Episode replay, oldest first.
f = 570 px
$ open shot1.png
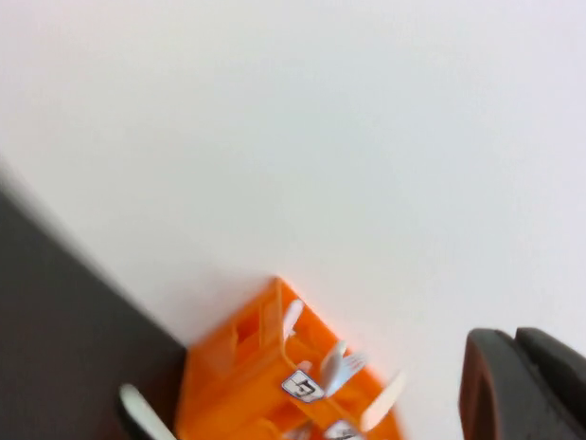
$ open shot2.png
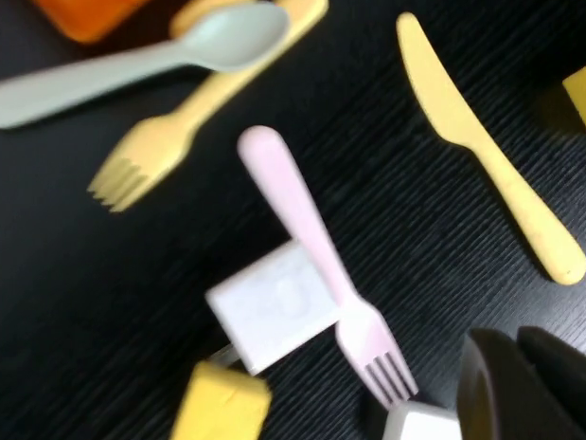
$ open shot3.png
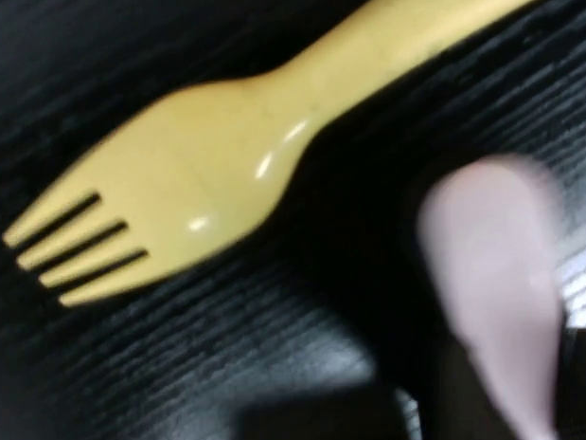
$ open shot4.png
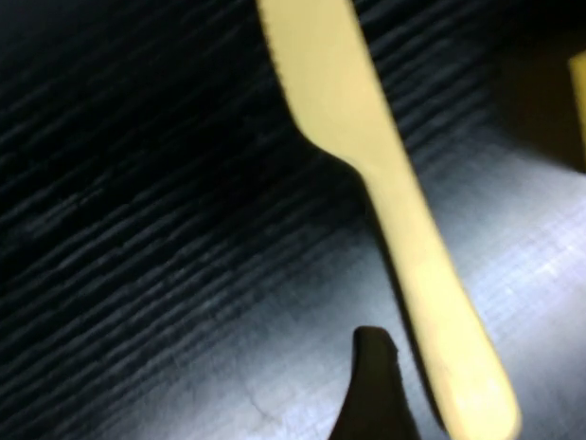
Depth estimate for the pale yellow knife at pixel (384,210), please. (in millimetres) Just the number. 140
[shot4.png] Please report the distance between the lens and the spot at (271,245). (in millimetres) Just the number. 143
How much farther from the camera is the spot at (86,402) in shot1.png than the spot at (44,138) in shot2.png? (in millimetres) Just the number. 160
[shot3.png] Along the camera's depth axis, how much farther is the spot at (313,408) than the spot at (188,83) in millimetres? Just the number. 21
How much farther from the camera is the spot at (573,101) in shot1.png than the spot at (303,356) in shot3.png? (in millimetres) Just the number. 428
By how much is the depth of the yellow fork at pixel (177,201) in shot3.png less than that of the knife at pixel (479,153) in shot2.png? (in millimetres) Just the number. 217
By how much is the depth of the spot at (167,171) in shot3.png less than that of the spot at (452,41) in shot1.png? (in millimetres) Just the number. 419
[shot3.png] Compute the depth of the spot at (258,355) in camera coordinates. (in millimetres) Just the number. 113
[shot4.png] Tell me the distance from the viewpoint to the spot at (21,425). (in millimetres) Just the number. 137
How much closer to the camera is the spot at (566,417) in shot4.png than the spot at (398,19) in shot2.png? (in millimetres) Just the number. 133
